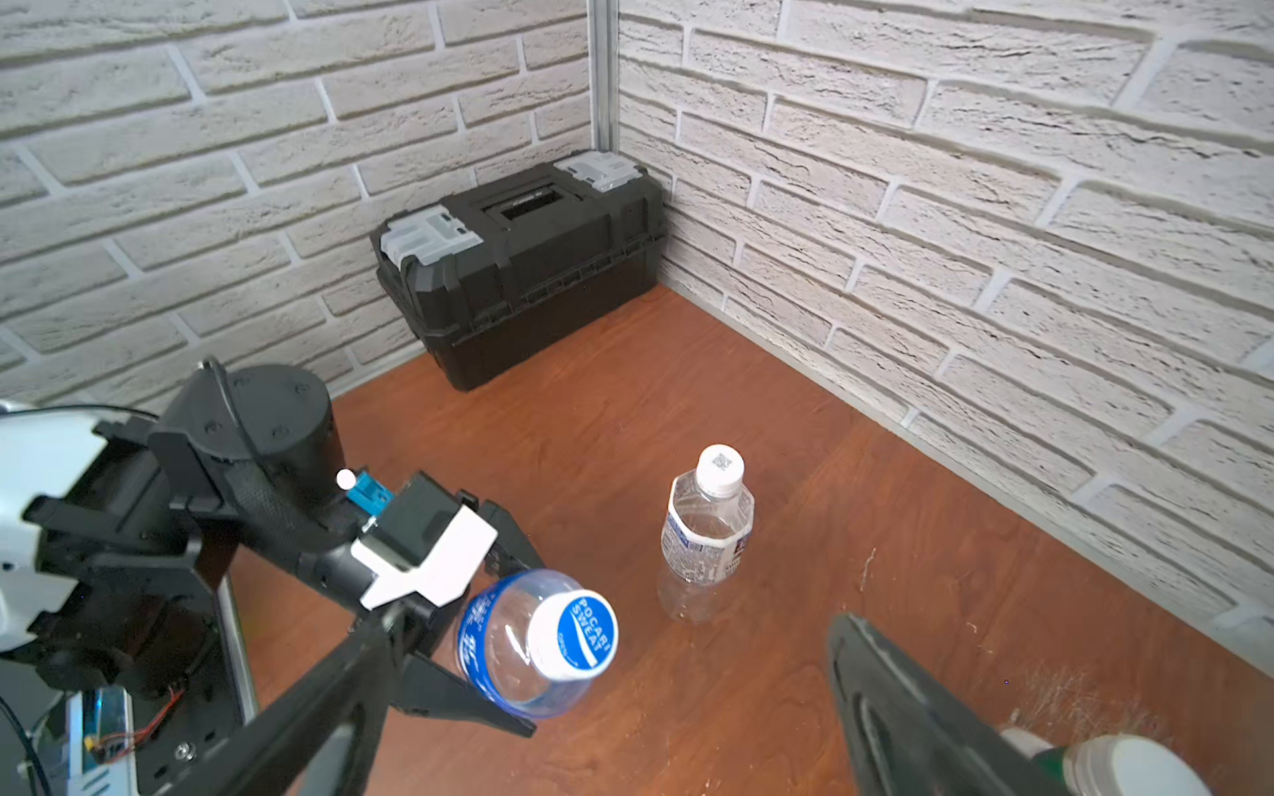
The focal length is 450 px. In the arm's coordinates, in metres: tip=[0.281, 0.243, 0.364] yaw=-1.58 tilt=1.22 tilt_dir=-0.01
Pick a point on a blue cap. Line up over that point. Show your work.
Blue cap: at (578, 634)
Spot straight below the gripper: (615, 793)
Error right in the image ≈ -0.014 m
Error up in the image ≈ 0.023 m
Image right, in the arm's axes = (cos(yaw), sin(yaw)) = (cos(-1.58), sin(-1.58)) = (-0.009, -1.000)
Image up, in the arm's axes = (-sin(yaw), cos(yaw)) = (1.000, -0.009)
Move = error right × image right + error up × image up = -0.014 × (-0.009, -1.000) + 0.023 × (1.000, -0.009) = (0.023, 0.014) m
Goal = tip + move = (0.281, 0.243) + (0.023, 0.014) = (0.304, 0.257) m
Length of the move = √(0.023² + 0.014²) = 0.027 m
Lined up before moving (within 0.02 m)? 0.027 ≥ 0.02, so no
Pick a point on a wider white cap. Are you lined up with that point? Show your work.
Wider white cap: at (1130, 761)
Spot straight below the gripper: (615, 793)
Error right in the image ≈ 0.247 m
Error up in the image ≈ 0.001 m
Image right, in the arm's axes = (cos(yaw), sin(yaw)) = (cos(-1.58), sin(-1.58)) = (-0.009, -1.000)
Image up, in the arm's axes = (-sin(yaw), cos(yaw)) = (1.000, -0.009)
Move = error right × image right + error up × image up = 0.247 × (-0.009, -1.000) + 0.001 × (1.000, -0.009) = (-0.001, -0.247) m
Goal = tip + move = (0.281, 0.243) + (-0.001, -0.247) = (0.280, -0.004) m
Length of the move = √((-0.001)² + (-0.247)²) = 0.247 m
Lined up (within 0.02 m)? 0.247 ≥ 0.02, so no
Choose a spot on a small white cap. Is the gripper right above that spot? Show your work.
Small white cap: at (718, 468)
Spot straight below the gripper: (615, 793)
Error right in the image ≈ 0.067 m
Error up in the image ≈ 0.141 m
Image right, in the arm's axes = (cos(yaw), sin(yaw)) = (cos(-1.58), sin(-1.58)) = (-0.009, -1.000)
Image up, in the arm's axes = (-sin(yaw), cos(yaw)) = (1.000, -0.009)
Move = error right × image right + error up × image up = 0.067 × (-0.009, -1.000) + 0.141 × (1.000, -0.009) = (0.140, -0.068) m
Goal = tip + move = (0.281, 0.243) + (0.140, -0.068) = (0.421, 0.175) m
Length of the move = √(0.140² + (-0.068)²) = 0.156 m
Lined up (within 0.02 m)? 0.156 ≥ 0.02, so no
